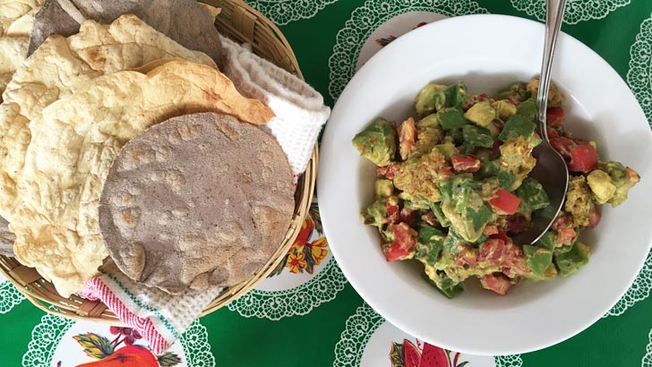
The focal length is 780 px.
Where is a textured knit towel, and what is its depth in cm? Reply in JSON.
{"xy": [295, 145], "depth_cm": 54.9}
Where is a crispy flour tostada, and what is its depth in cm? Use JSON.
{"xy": [91, 156], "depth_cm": 52.1}
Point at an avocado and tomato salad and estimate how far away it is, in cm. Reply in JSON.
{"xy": [484, 186], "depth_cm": 53.8}
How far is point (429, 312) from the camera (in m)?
0.561
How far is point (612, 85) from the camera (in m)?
0.571
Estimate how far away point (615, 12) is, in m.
0.639
